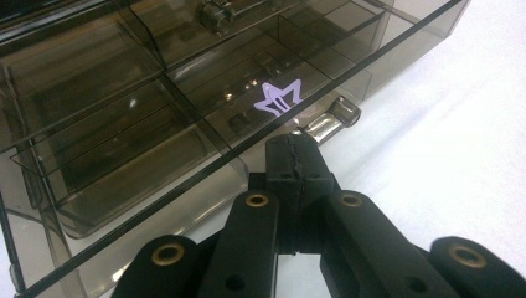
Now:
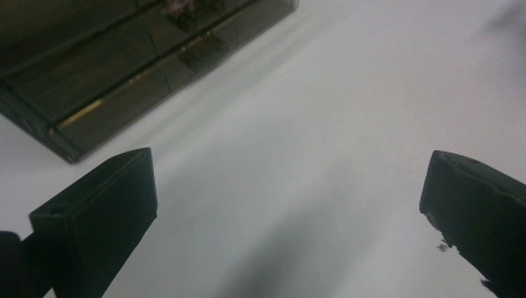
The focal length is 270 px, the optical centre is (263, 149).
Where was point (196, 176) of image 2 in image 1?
hidden
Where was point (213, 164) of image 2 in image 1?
hidden
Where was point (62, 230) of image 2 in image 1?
on the gripper
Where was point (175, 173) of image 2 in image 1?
hidden
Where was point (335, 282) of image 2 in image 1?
out of view
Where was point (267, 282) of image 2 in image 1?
out of view
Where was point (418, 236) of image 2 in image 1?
out of view
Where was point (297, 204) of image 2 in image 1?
out of view
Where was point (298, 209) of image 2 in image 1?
out of view
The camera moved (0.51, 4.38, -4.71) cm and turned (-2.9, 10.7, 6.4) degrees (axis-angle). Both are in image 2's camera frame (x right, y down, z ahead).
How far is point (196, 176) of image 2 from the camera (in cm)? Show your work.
In image 1: hidden, so can't triangulate
Depth by eye ≈ 17.6 cm
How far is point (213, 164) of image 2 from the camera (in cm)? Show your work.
In image 1: hidden, so can't triangulate
Depth by eye ≈ 18.1 cm
